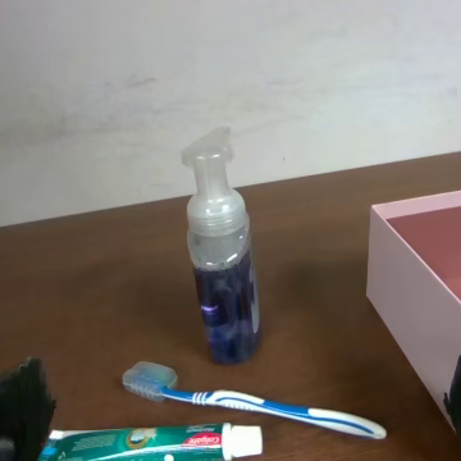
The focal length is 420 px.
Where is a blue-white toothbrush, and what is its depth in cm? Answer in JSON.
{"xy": [151, 379], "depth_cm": 30.8}
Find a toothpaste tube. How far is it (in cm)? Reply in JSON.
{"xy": [219, 441], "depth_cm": 25.1}
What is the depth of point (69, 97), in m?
0.540
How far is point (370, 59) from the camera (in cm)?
57.6
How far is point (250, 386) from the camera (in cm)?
30.9
